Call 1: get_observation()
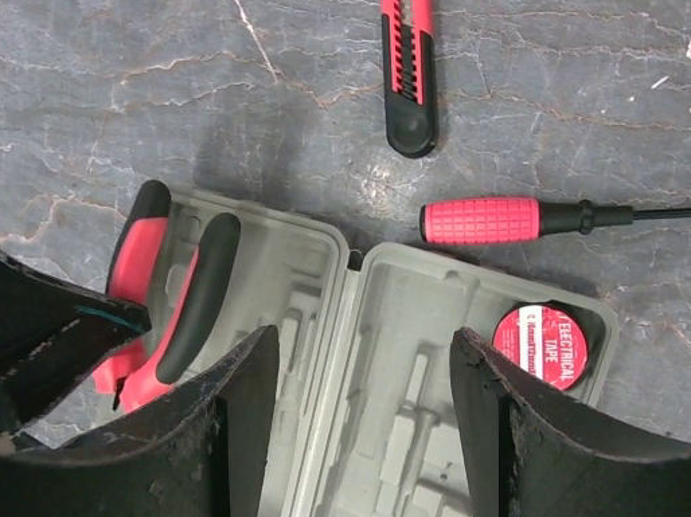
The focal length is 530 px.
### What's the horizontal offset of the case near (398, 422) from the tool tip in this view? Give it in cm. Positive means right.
+1.8

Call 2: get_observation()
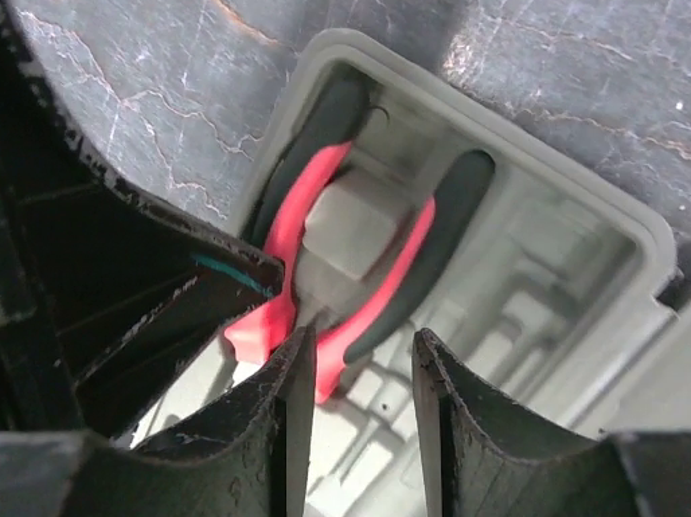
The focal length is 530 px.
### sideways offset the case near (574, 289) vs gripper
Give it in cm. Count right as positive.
+6.9

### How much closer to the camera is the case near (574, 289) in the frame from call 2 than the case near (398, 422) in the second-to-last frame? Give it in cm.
11.6

